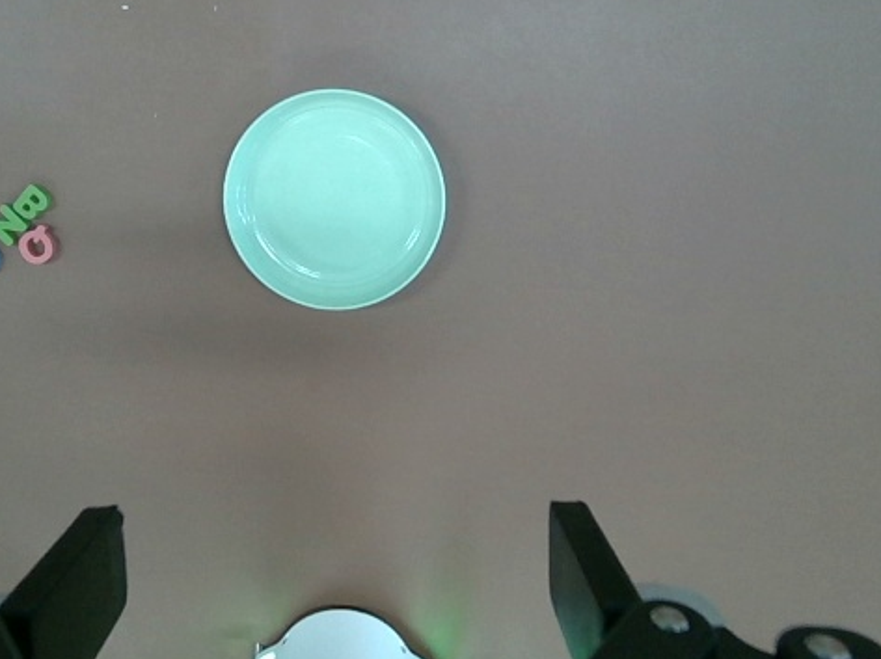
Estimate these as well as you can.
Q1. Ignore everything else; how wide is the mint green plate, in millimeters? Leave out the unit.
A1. 197

